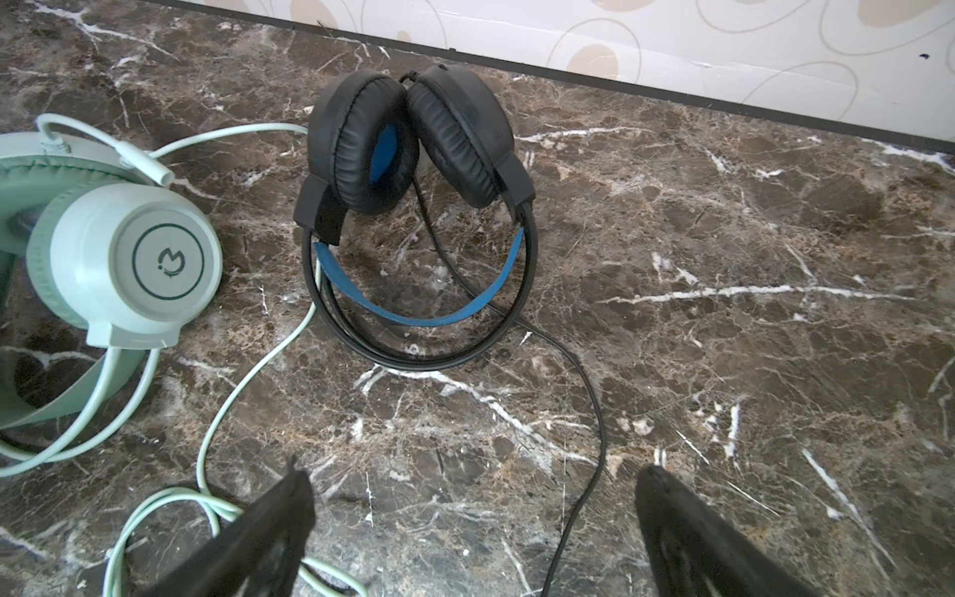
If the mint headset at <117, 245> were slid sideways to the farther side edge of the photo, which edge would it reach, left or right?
right
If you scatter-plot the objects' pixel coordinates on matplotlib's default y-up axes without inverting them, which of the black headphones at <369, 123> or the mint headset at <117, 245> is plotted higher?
the mint headset
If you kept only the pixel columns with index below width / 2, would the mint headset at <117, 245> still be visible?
yes
